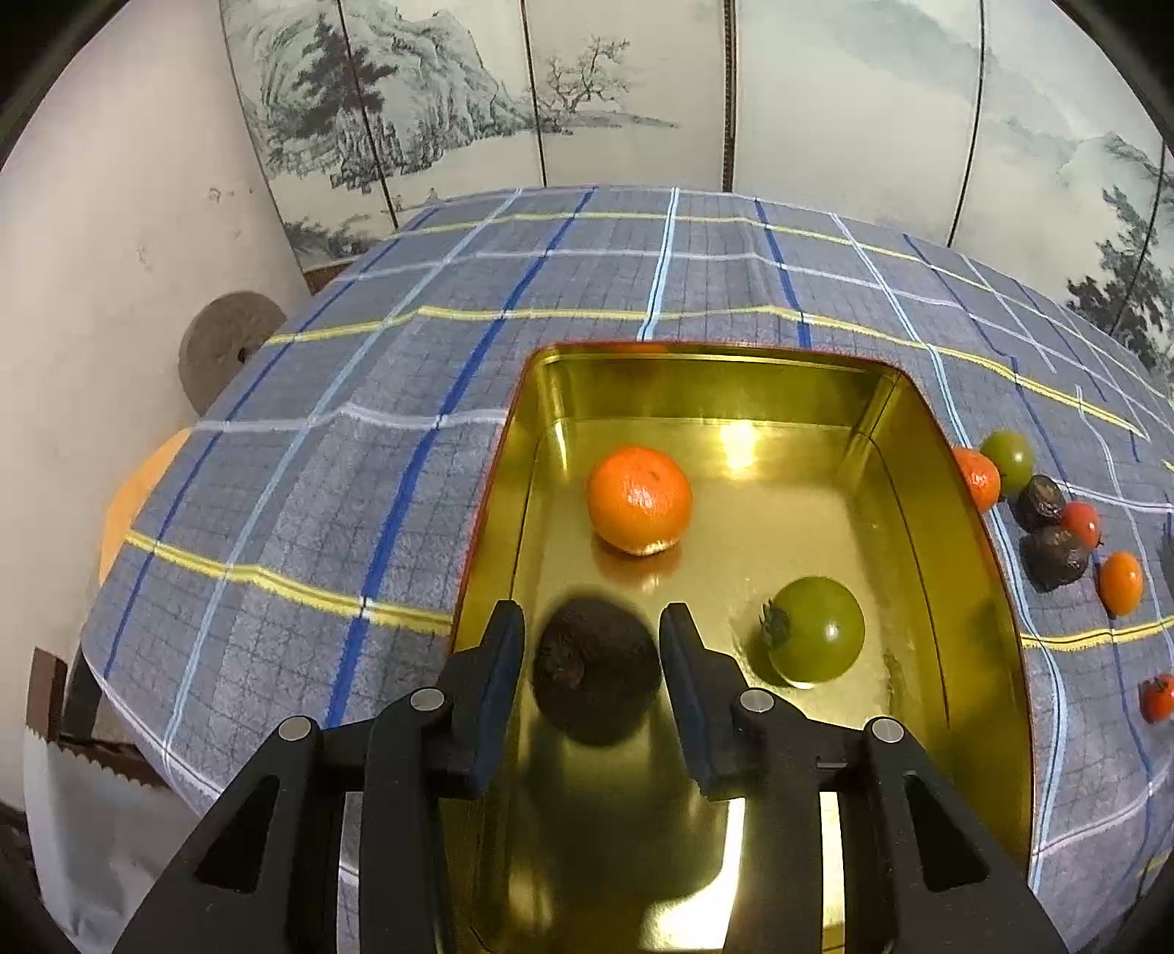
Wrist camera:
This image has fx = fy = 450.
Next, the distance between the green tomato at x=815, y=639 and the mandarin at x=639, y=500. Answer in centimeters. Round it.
Around 8 cm, point to point.
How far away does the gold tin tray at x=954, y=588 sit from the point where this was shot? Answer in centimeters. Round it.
13 cm, roughly.
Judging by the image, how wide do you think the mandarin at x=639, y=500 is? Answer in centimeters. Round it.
Just about 4 cm.
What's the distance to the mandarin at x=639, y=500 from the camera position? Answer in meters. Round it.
Maybe 0.16 m.
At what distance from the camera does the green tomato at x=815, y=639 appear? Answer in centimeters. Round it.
Around 12 cm.
